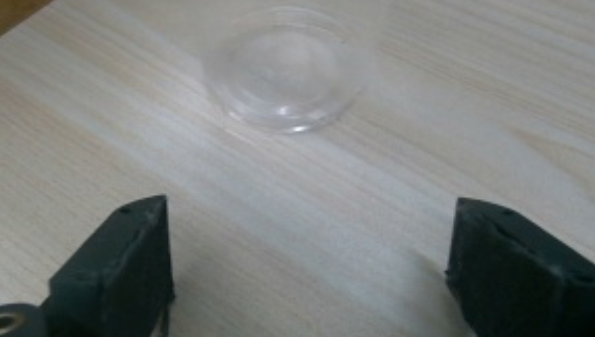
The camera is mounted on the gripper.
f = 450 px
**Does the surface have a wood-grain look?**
Yes, it has a pale wood-grain look.

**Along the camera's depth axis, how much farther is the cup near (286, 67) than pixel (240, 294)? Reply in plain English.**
The gap is 41 mm.

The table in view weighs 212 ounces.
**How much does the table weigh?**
212 ounces

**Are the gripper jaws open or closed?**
The jaws are open, with a wide gap between them.

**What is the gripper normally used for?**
It is used for grasping and holding objects.

